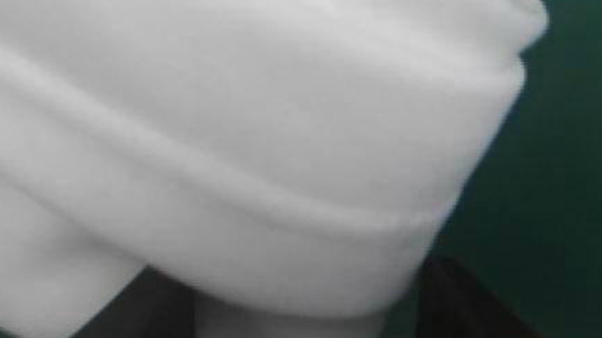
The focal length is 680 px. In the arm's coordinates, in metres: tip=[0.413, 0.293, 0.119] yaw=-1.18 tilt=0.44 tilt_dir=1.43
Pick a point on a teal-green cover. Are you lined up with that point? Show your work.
Teal-green cover: pixel (598, 215)
Where the gripper would land: (306, 304)
Offset right in the picture ≈ 0.047 m
Offset up in the picture ≈ 0.016 m
Picture right, in the arm's axes = (cos(yaw), sin(yaw)) = (cos(-1.18), sin(-1.18)) = (0.381, -0.925)
Picture up, in the arm's axes = (-sin(yaw), cos(yaw)) = (0.925, 0.381)
Move = offset right × picture right + offset up × picture up = 0.047 × (0.381, -0.925) + 0.016 × (0.925, 0.381) = (0.033, -0.037) m
Goal = tip + move = (0.413, 0.293) + (0.033, -0.037) = (0.446, 0.256) m
Distance to move = √(0.033² + (-0.037)²) = 0.050 m
Lined up (within 0.02 m)? 0.050 ≥ 0.02, so no
